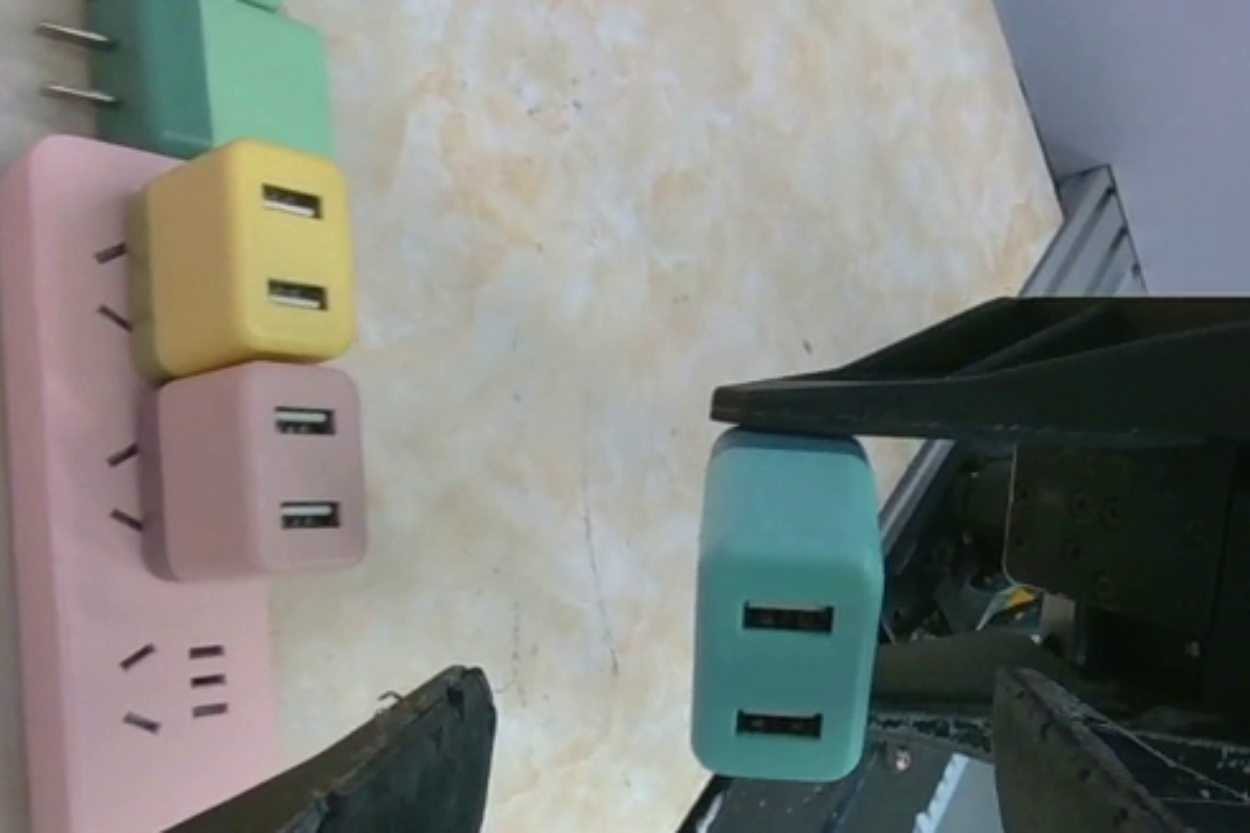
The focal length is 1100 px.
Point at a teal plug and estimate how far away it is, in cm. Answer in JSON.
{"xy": [791, 565], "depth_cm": 15.0}
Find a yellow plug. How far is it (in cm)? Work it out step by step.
Position in the image: (240, 217)
Opposite edges: (227, 147), (248, 359)
Span in pixels = sqrt((248 - 227)**2 + (359 - 147)**2) = 213 px
Physical span ~ 3.9 cm
Distance from the camera = focal length * physical span / span in pixels = 1100 * 3.9 / 213 = 20.1 cm
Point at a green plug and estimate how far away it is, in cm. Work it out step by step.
Position in the image: (209, 69)
Opposite edges: (95, 65), (327, 61)
Span in pixels = sqrt((327 - 95)**2 + (65 - 61)**2) = 232 px
Physical span ~ 5.0 cm
Distance from the camera = focal length * physical span / span in pixels = 1100 * 5.0 / 232 = 23.7 cm
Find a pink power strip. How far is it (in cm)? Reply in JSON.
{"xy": [141, 648], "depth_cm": 22.7}
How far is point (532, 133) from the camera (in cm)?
35.0
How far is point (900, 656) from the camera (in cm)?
20.6
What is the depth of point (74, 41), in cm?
24.5
